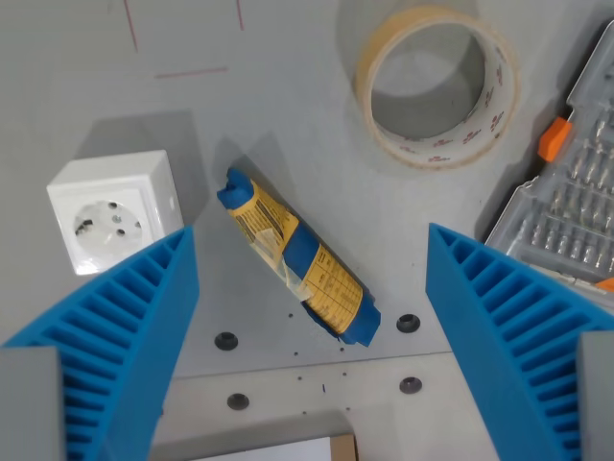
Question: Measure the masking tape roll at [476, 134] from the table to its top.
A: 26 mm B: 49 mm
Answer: B

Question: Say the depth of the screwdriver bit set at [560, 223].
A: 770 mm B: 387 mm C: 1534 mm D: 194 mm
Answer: B

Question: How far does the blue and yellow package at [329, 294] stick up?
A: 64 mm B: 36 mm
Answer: B

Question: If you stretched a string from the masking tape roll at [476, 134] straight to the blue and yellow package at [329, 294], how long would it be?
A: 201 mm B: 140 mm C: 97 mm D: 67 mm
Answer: B

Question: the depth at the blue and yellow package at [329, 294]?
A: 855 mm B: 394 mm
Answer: B

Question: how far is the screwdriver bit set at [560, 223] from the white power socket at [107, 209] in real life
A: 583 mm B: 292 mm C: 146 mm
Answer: B

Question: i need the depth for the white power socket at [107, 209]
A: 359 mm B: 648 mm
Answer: A

